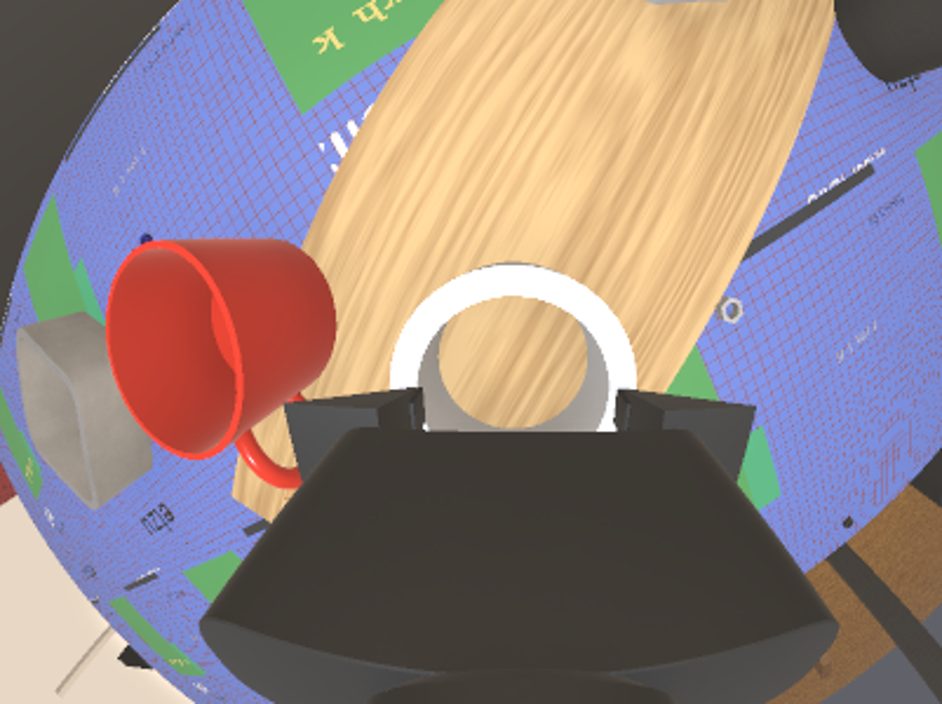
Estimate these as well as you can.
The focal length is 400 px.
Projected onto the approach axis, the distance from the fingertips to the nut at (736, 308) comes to 54 mm.
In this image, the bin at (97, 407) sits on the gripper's left.
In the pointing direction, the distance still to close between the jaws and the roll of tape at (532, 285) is 9 mm.
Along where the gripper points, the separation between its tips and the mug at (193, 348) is 28 mm.
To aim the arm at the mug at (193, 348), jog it 181 mm to the left and 13 mm up.
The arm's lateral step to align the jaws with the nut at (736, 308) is 116 mm to the right.
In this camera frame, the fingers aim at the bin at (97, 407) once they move down.
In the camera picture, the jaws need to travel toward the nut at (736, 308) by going up.
